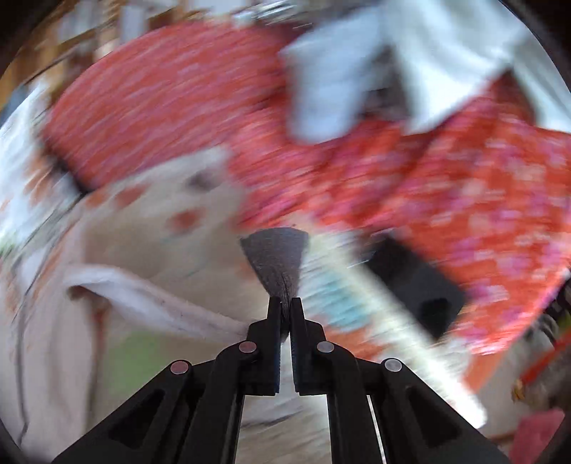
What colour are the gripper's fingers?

Black

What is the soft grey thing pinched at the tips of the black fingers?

A piece of fabric

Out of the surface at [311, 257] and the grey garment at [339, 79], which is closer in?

the grey garment at [339, 79]

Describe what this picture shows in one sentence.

A black gripper holds up a bit of grey fabric in front of a blurry pile of clothes and patterned cloth, with a dark rectangular object lying on it.

